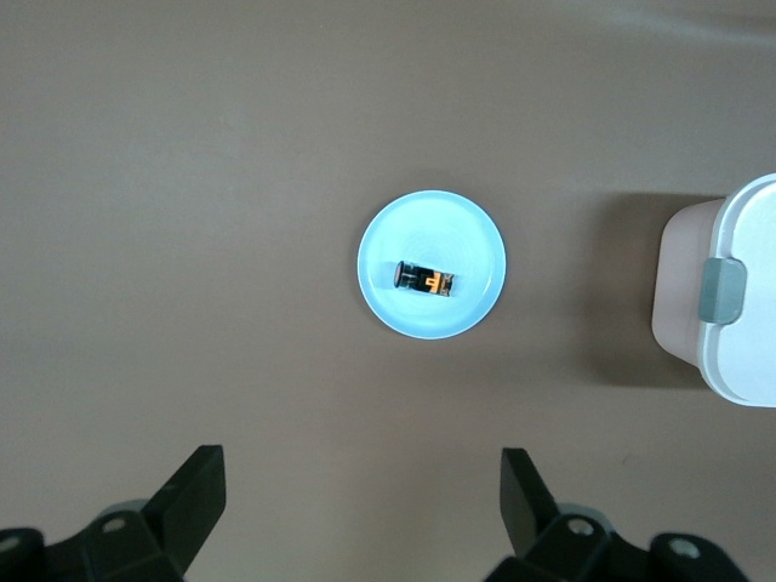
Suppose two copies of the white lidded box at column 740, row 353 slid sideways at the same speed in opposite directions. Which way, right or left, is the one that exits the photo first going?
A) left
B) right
B) right
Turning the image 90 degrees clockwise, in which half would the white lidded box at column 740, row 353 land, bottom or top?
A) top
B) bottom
B) bottom
